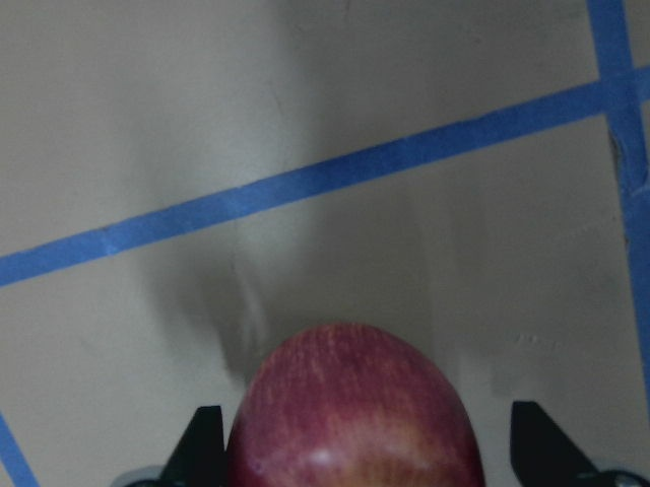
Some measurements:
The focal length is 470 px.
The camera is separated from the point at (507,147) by 15 cm.
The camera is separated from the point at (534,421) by 13 cm.
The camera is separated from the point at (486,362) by 17 cm.
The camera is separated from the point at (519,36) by 14 cm.
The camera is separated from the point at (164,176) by 15 cm.
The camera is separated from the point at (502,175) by 15 cm.
